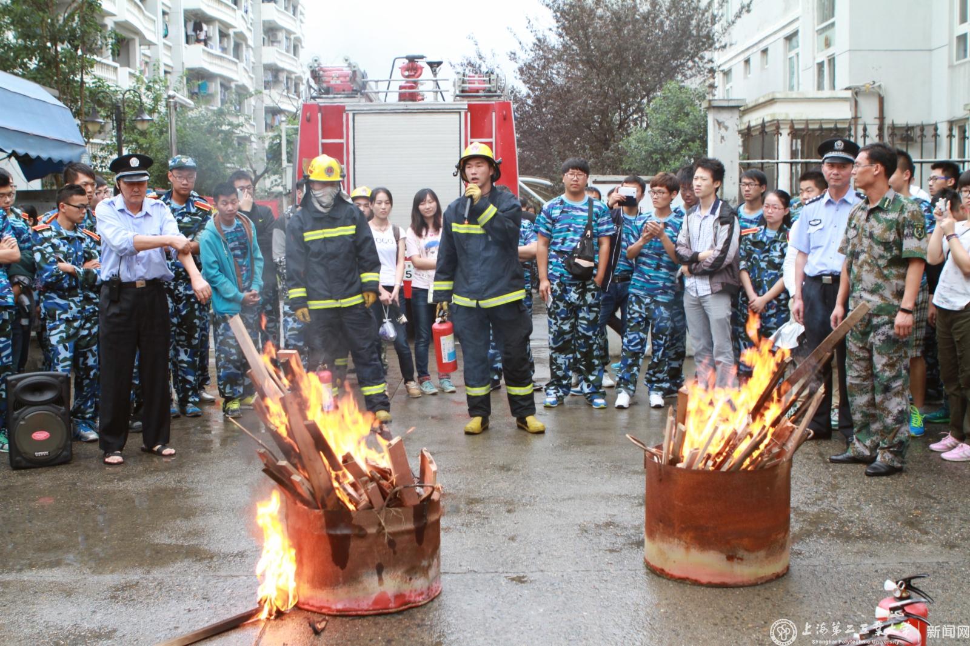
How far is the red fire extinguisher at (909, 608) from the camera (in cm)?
300.8
